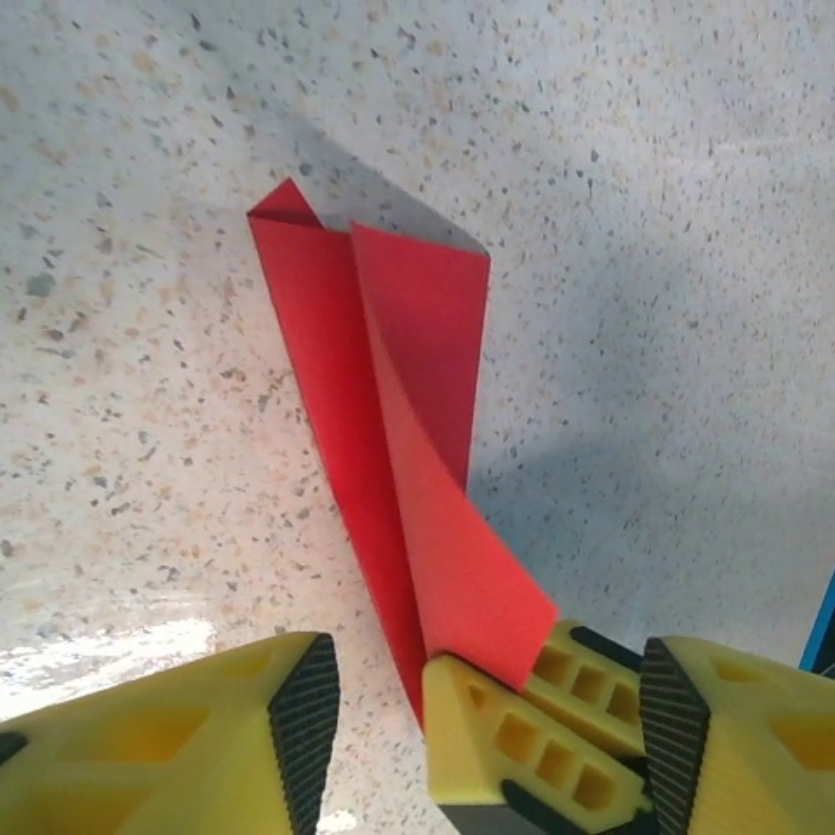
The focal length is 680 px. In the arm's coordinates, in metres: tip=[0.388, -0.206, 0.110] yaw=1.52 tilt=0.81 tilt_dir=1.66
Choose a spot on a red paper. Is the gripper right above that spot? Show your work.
Red paper: at (378, 308)
Spot straight below the gripper: (186, 454)
Error right in the picture: about 0.054 m
Error up in the picture: about 0.027 m
Picture right, in the arm's axes = (cos(yaw), sin(yaw)) = (cos(1.52), sin(1.52)) = (0.051, 0.999)
Picture up, in the arm's axes = (-sin(yaw), cos(yaw)) = (-0.999, 0.051)
Move = error right * picture right + error up * picture up = 0.054 * (0.051, 0.999) + 0.027 * (-0.999, 0.051) = (-0.024, 0.055) m
Target = tip + move = (0.388, -0.206) + (-0.024, 0.055) = (0.364, -0.151) m
Distance to move = sqrt((-0.024)^2 + 0.055^2) = 0.060 m
Lined up (within 0.02 m)? 0.060 >= 0.02, so no
